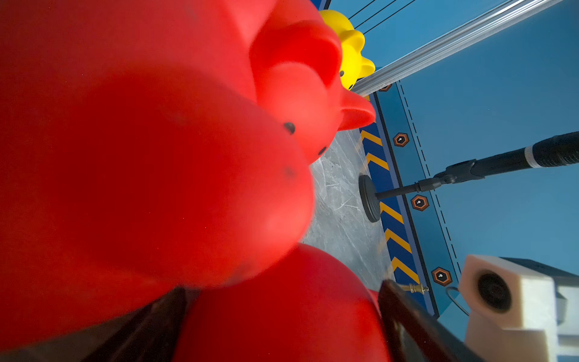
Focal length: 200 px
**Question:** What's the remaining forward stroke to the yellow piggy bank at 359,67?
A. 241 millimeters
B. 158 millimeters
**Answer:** A. 241 millimeters

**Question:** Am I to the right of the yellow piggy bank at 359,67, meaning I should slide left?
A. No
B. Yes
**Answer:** A. No

